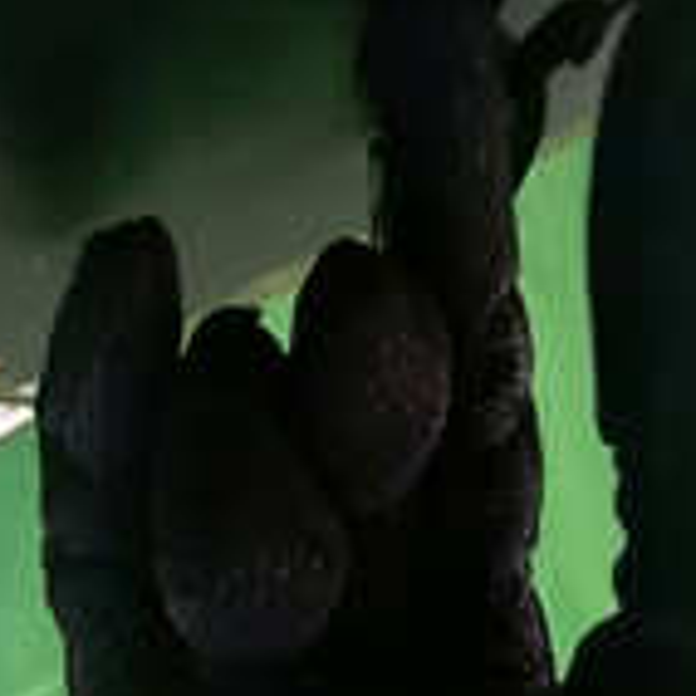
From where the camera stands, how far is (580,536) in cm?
139.6

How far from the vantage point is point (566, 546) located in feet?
4.545

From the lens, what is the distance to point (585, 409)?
1.408 metres

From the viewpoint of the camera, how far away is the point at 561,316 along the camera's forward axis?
1.388 metres

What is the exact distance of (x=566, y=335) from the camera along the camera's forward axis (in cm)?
139.2

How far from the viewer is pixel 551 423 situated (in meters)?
1.377

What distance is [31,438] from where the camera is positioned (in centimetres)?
112.3

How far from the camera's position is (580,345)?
140.4 cm

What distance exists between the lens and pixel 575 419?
1.399m
